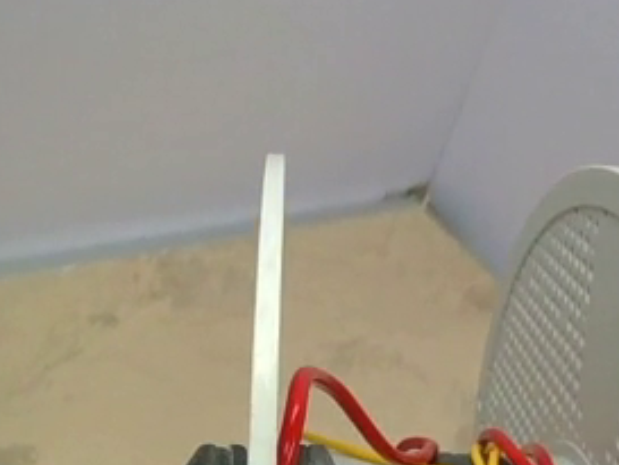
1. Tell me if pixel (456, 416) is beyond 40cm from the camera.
yes
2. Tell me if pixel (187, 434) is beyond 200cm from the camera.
no
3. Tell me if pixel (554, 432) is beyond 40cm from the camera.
no
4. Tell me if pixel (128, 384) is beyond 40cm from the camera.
yes
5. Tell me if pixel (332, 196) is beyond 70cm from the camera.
yes
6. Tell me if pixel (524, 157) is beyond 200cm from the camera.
no
